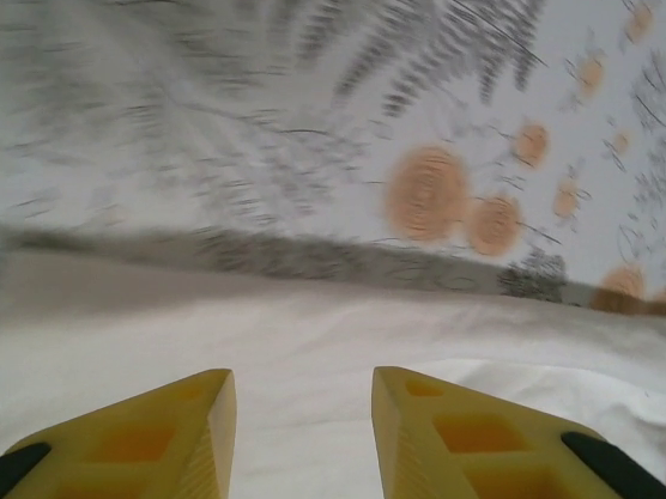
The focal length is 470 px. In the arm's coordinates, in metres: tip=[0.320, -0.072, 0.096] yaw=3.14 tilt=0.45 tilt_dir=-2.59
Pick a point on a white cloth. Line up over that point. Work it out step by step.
White cloth: pixel (94, 333)
Where the gripper would land: (217, 268)
Offset right in the image: about -0.043 m
Offset up in the image: about -0.017 m
Image right, in the arm's axes = (cos(yaw), sin(yaw)) = (cos(3.14), sin(3.14)) = (-1.000, 0.002)
Image up, in the arm's axes = (-sin(yaw), cos(yaw)) = (-0.002, -1.000)
Move = offset right * image right + offset up * image up = -0.043 * (-1.000, 0.002) + (-0.017) * (-0.002, -1.000) = (0.043, 0.017) m
New position = tip + move = (0.320, -0.072) + (0.043, 0.017) = (0.363, -0.055) m
Distance to move = sqrt(0.043^2 + 0.017^2) = 0.046 m
Lined up already (within 0.02 m)? 0.046 >= 0.02, so no
